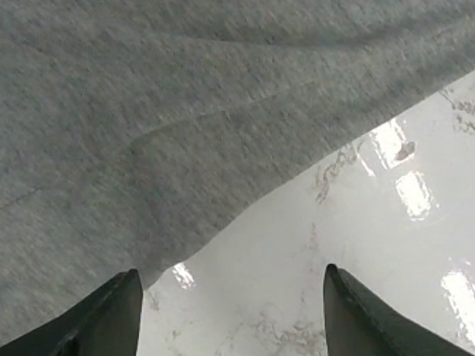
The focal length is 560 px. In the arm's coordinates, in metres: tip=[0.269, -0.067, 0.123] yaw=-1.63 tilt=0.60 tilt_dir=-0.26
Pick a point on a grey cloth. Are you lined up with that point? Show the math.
Grey cloth: at (48, 74)
Where the gripper would land if it went straight down: (197, 178)
Gap right in the picture ~ -0.062 m
Gap up in the picture ~ 0.049 m
Picture right, in the arm's axes = (cos(yaw), sin(yaw)) = (cos(-1.63), sin(-1.63)) = (-0.059, -0.998)
Picture up, in the arm's axes = (-sin(yaw), cos(yaw)) = (0.998, -0.059)
Move = gap right * picture right + gap up * picture up = -0.062 * (-0.059, -0.998) + 0.049 * (0.998, -0.059) = (0.053, 0.059) m
Goal = tip + move = (0.269, -0.067) + (0.053, 0.059) = (0.322, -0.008) m
Distance to move = sqrt(0.053**2 + 0.059**2) = 0.079 m
Lined up (within 0.02 m)? 0.079 >= 0.02, so no
